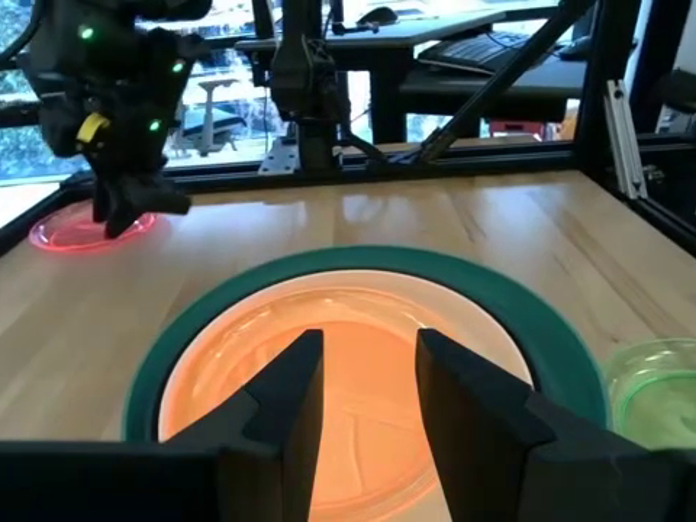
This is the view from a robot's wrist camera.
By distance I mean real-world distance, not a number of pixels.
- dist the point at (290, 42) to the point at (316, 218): 21.1 centimetres.
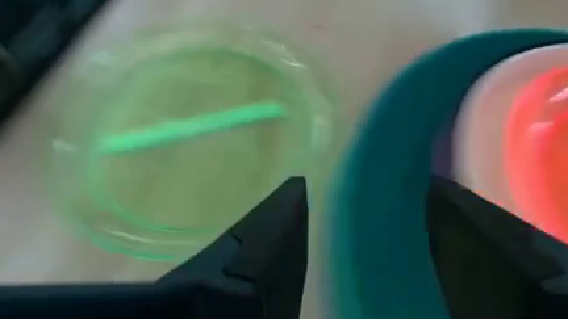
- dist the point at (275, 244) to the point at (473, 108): 14.2 centimetres.
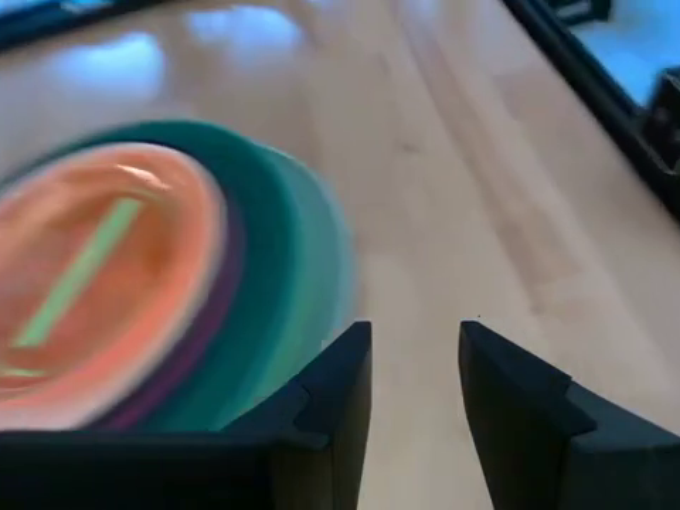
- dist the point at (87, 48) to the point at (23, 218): 33.2 centimetres.
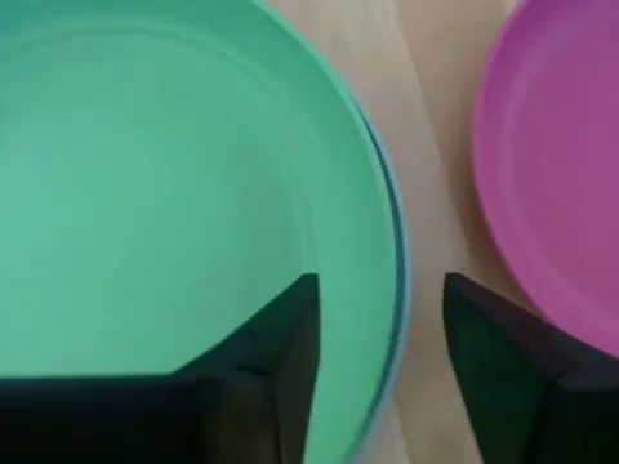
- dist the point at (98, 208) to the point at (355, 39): 14.5 centimetres.
